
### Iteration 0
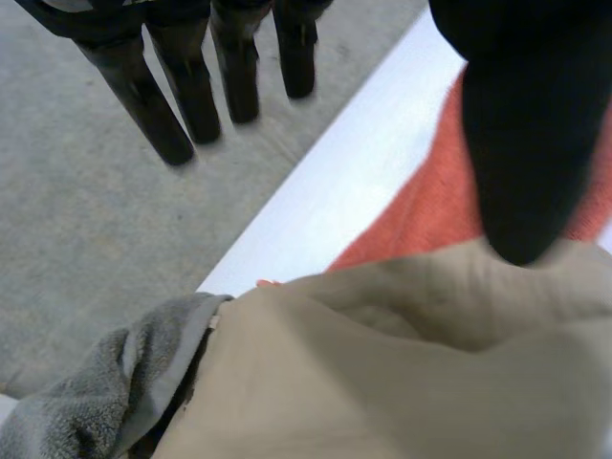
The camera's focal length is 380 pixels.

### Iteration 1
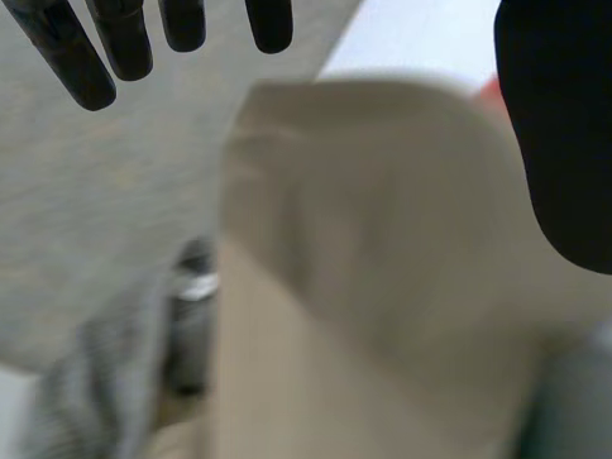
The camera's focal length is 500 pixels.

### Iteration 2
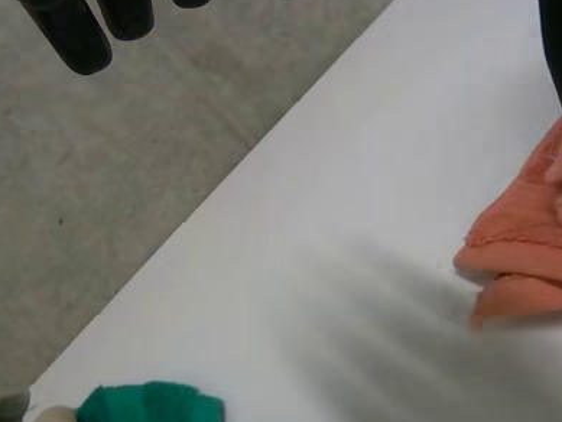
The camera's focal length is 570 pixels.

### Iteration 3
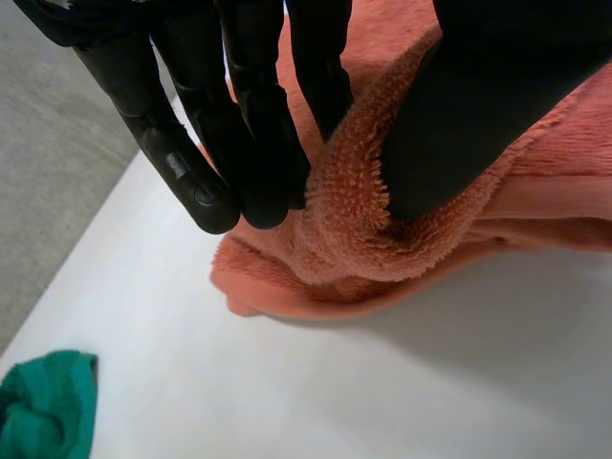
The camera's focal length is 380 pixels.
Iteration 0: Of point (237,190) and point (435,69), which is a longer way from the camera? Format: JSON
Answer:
{"result": "point (237,190)"}
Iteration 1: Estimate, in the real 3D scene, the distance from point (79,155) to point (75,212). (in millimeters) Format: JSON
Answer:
{"result_mm": 64}
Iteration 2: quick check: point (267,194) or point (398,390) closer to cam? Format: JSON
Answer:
{"result": "point (398,390)"}
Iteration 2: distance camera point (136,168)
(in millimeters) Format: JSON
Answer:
{"result_mm": 627}
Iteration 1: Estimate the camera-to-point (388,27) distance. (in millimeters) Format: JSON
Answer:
{"result_mm": 535}
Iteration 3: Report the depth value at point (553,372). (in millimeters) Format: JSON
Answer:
{"result_mm": 134}
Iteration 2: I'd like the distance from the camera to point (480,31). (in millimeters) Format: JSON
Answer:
{"result_mm": 488}
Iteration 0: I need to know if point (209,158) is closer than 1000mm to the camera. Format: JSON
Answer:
{"result": true}
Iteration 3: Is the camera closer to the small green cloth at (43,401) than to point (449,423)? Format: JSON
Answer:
{"result": false}
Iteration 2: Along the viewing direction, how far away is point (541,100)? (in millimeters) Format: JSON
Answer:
{"result_mm": 365}
